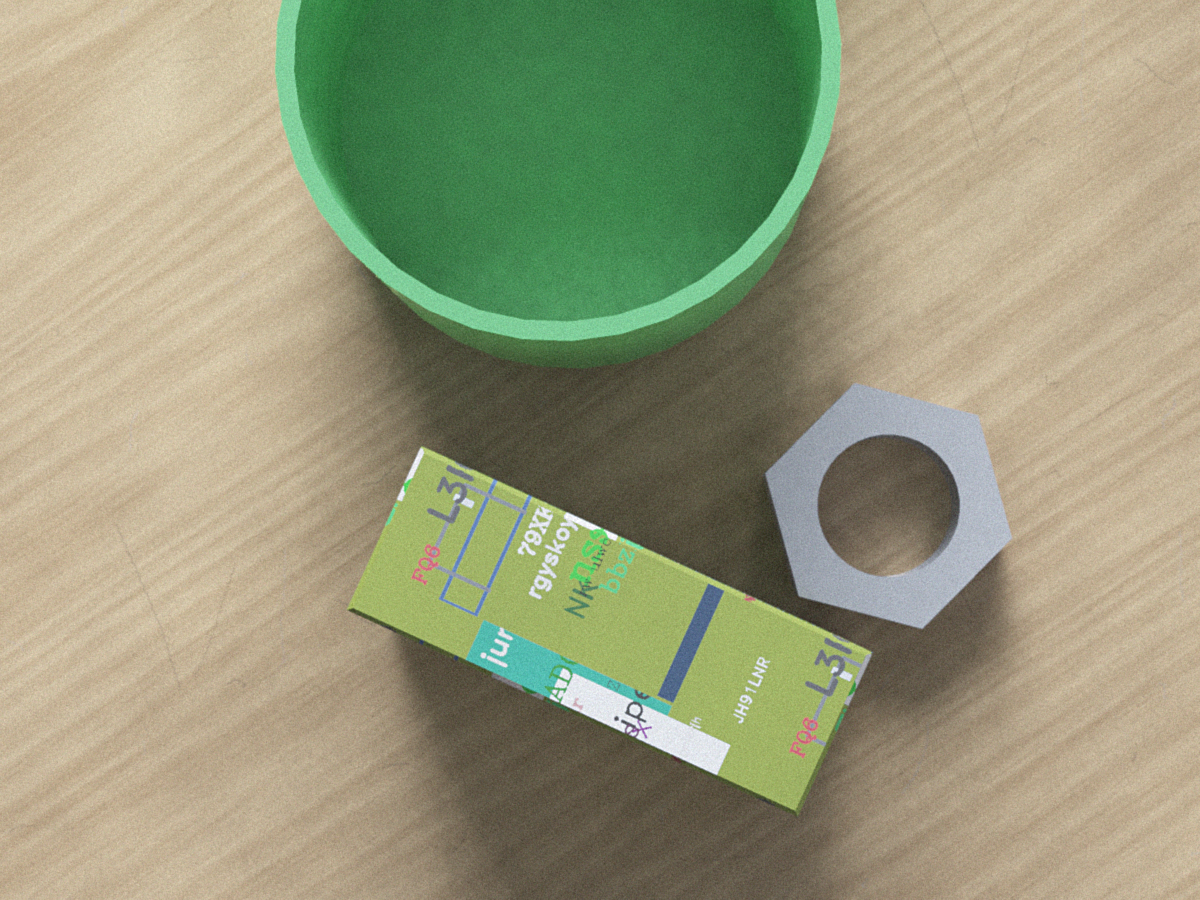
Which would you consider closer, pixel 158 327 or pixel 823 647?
pixel 823 647

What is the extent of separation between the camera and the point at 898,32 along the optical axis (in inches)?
27.58

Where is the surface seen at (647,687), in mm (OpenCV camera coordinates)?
(7, 37, 613)

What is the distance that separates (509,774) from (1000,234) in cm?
13.1

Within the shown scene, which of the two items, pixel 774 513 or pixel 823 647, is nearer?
pixel 823 647

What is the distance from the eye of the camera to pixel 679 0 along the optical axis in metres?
0.697

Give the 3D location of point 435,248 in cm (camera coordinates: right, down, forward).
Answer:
(-2.9, -3.6, 69.7)

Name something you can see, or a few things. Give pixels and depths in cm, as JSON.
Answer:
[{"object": "box", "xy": [609, 631], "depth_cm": 61.3}]

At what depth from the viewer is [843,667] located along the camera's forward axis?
2.009ft

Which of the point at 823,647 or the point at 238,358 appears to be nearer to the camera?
the point at 823,647

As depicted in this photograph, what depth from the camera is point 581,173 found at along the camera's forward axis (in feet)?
2.286

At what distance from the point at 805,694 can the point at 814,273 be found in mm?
112

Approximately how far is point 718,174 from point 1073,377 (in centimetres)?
7.3

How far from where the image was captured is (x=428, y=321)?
69.1cm

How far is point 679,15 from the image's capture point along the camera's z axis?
2.287 ft

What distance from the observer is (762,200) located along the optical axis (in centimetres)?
69.6

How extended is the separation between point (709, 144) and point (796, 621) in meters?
0.117

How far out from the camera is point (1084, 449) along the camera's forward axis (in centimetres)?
69.8
